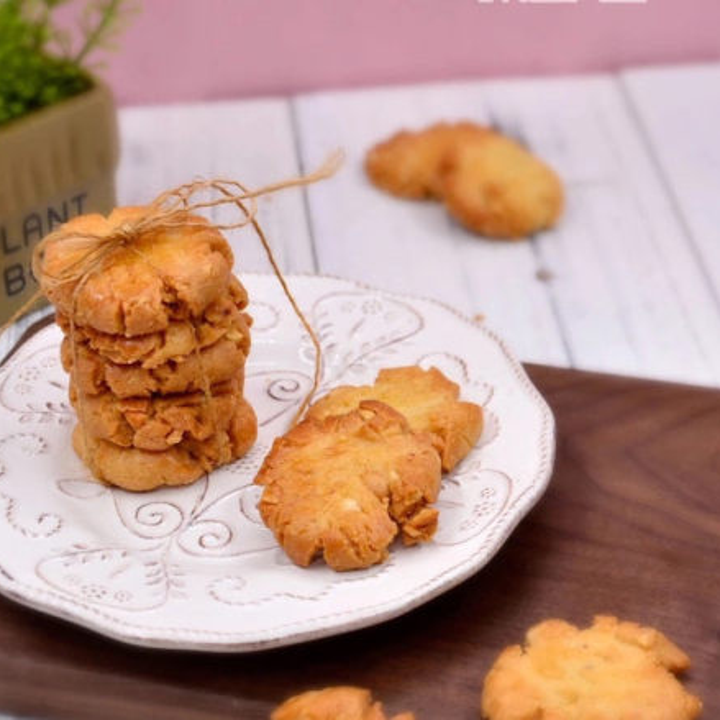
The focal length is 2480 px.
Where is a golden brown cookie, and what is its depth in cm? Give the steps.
Location: (136, 273)
Edges: (38, 277), (230, 269)
Apparent size = √((230 − 38)² + (277 − 269)²) = 192 px
Actual size ≈ 6.3 cm
Distance from the camera = focal length × actual size / apparent size = 2480 × 6.3 / 192 = 81.4 cm
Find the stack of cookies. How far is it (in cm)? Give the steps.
Location: (150, 346)
Edges: (123, 209), (179, 484)
Apparent size = √((179 − 123)² + (484 − 209)²) = 281 px
Actual size ≈ 9.4 cm
Distance from the camera = focal length × actual size / apparent size = 2480 × 9.4 / 281 = 83.0 cm
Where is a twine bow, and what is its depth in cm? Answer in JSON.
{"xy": [140, 227], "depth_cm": 81.4}
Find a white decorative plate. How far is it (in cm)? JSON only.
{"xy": [215, 517], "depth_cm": 83.8}
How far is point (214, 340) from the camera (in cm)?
82.8
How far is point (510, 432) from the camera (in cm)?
86.4
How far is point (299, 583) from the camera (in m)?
0.798
